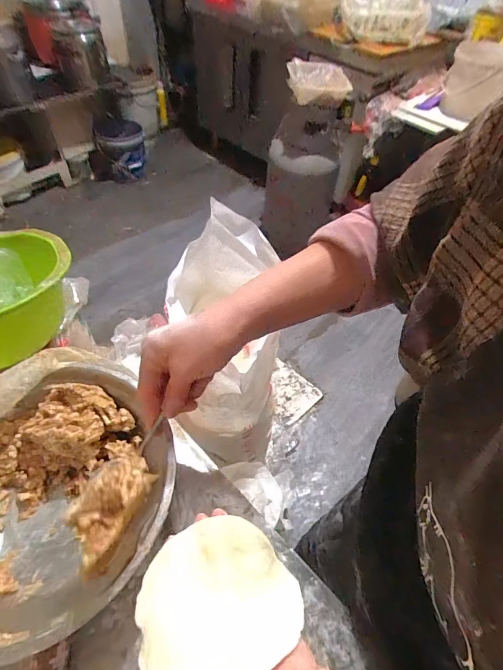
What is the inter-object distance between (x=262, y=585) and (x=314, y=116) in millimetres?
1473

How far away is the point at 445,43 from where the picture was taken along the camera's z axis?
59.11 inches

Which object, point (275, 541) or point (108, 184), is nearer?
point (275, 541)

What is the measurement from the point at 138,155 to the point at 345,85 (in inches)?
43.71

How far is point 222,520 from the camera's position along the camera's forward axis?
280 millimetres

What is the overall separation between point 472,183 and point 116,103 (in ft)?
7.114

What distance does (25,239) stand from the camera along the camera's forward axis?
924 mm

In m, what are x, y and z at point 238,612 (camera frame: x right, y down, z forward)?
(-0.008, 0.184, 0.241)

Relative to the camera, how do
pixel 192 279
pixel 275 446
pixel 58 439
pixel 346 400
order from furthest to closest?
pixel 346 400, pixel 275 446, pixel 192 279, pixel 58 439

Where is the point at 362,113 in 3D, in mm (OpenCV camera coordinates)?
(434, -865, 1422)

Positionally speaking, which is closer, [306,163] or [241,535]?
[241,535]

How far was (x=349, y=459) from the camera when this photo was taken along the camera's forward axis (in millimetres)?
1193

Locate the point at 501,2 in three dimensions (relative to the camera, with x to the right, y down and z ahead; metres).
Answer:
(0.999, -1.328, 1.455)

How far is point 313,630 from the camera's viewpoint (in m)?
0.317

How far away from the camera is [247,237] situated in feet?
2.384

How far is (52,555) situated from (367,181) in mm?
1692

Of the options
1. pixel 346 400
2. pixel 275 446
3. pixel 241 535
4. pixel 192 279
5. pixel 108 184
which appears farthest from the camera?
pixel 108 184

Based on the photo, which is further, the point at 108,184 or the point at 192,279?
the point at 108,184

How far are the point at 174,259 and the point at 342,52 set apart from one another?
1.088m

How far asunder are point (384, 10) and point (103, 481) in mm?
1841

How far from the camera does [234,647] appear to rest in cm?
22.2

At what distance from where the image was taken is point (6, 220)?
173.0 centimetres

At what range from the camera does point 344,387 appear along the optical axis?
1339mm
